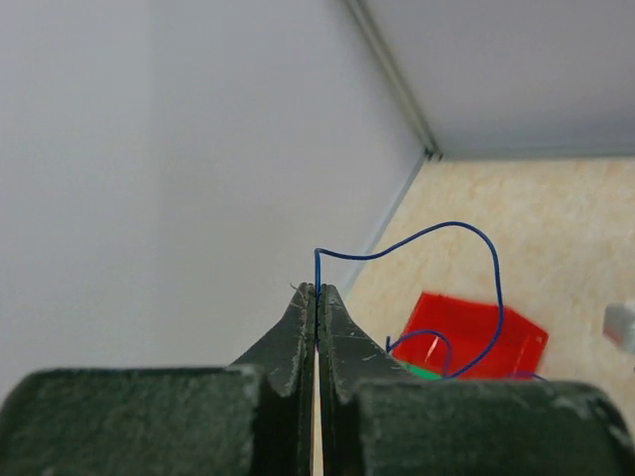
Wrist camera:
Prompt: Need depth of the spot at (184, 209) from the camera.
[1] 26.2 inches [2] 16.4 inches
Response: 1

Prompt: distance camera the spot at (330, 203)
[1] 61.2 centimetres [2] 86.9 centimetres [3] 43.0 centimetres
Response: 2

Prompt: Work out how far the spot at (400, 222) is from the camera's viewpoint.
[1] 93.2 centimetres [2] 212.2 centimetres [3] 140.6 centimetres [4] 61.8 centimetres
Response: 1

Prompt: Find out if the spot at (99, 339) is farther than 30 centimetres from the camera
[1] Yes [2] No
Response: 1

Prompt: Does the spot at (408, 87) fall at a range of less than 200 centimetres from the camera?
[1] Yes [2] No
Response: 1

